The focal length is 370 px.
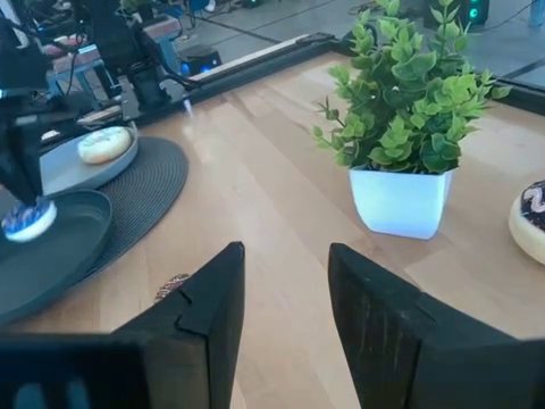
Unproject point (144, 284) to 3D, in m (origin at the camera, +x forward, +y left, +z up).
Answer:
(0.325, 0.114, -0.072)

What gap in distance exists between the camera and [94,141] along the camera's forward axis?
55.2 cm

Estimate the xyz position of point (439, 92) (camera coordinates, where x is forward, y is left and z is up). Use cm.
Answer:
(21.4, -9.5, 6.4)

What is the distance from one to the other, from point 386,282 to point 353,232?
9.40 inches

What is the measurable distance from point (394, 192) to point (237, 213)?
16.6 cm

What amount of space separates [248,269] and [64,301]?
17.8cm

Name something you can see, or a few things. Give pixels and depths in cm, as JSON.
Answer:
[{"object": "potted plant", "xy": [409, 114], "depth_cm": 23.0}]

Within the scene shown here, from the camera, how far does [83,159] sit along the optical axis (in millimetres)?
552

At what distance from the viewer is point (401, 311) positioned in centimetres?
6.8

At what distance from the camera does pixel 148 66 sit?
0.633m

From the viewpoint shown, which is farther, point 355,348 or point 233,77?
point 233,77

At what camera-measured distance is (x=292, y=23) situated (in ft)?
11.783

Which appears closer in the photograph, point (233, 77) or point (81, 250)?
point (81, 250)

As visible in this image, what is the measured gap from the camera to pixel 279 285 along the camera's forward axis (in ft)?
0.944

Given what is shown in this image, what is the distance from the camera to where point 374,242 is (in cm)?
30.1

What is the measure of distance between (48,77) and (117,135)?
0.195 meters

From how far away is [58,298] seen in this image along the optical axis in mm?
336

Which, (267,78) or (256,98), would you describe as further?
(267,78)
